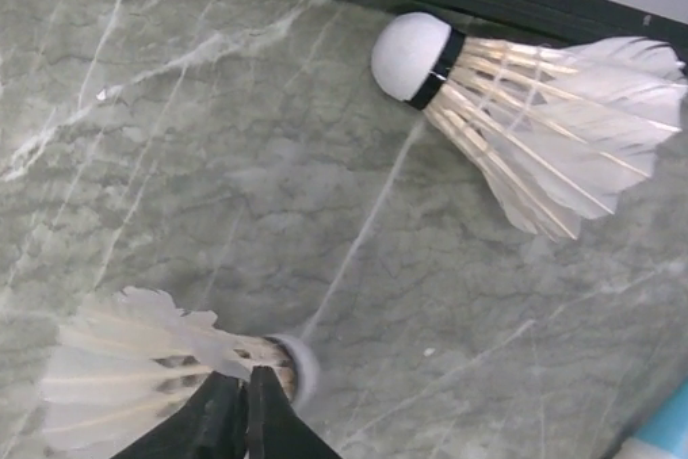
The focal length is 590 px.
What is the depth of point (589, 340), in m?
0.246
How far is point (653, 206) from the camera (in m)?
0.240
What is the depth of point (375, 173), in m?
0.208
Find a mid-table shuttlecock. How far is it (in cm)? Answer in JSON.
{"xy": [560, 117], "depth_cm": 17.1}
